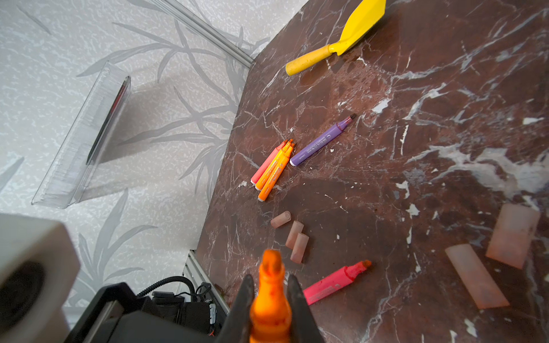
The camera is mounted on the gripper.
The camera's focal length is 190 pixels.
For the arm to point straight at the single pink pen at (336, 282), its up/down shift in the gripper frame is 10 centimeters down.
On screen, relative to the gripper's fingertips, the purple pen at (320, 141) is higher.
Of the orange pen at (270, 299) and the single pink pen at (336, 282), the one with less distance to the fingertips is the orange pen.
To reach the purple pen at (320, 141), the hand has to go right.
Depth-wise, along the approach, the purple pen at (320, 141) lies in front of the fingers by 22 centimeters.
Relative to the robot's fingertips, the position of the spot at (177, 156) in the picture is higher.
